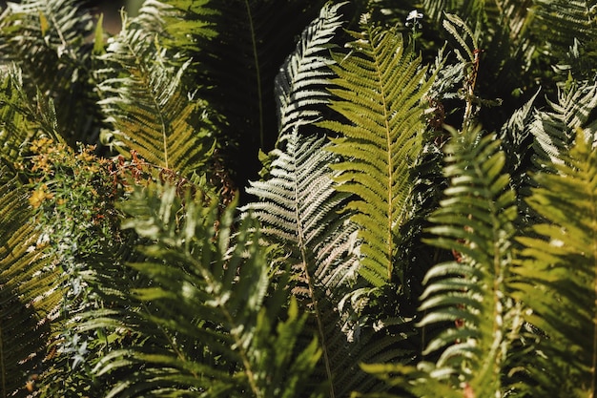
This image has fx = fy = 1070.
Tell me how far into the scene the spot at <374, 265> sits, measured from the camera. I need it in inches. 79.3 inches
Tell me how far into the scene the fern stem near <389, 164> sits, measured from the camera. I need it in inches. 80.0 inches
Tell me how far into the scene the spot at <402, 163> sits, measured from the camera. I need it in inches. 79.8 inches
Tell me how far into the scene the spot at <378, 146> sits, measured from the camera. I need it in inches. 81.8 inches
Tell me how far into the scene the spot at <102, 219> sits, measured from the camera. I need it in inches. 82.0 inches
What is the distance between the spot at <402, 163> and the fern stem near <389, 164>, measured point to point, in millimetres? 25 millimetres
